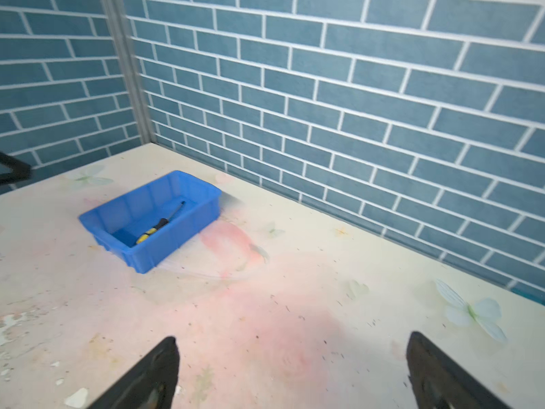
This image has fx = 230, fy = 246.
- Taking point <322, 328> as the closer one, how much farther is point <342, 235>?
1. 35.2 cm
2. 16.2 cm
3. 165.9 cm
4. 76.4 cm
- 2
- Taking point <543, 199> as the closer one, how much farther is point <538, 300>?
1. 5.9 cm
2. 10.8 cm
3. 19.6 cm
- 1
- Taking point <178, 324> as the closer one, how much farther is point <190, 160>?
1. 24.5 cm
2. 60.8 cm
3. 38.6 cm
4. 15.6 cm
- 3
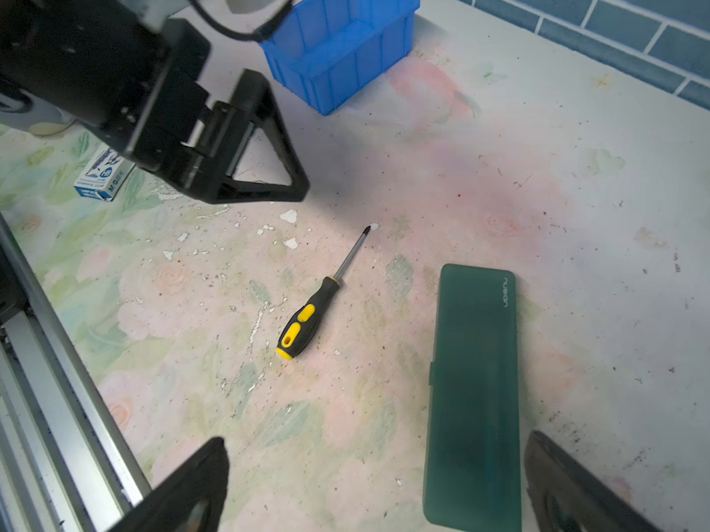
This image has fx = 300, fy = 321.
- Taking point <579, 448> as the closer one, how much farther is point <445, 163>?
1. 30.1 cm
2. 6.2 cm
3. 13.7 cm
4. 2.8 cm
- 3
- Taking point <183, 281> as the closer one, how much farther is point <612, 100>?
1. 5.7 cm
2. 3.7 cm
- 1
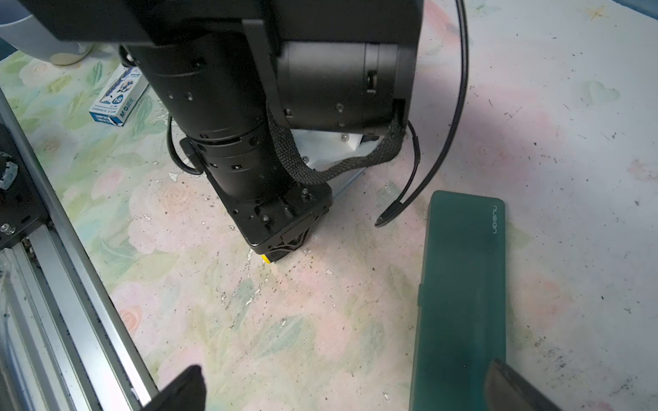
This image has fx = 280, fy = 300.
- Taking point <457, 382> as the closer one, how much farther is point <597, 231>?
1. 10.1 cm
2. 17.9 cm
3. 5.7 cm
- 3
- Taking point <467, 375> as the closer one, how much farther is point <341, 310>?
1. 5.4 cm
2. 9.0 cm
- 1
